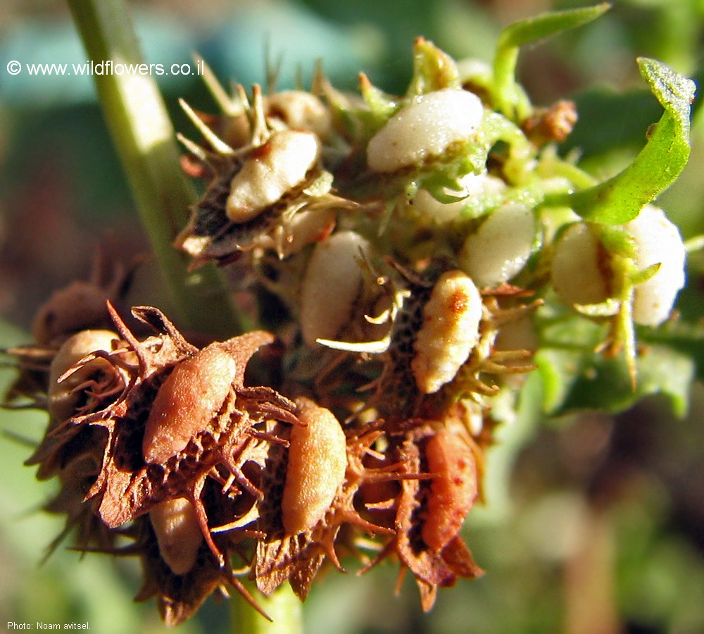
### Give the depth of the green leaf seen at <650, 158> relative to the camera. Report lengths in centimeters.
Roughly 2 cm.

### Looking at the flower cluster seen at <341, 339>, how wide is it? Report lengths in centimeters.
Roughly 1 cm.

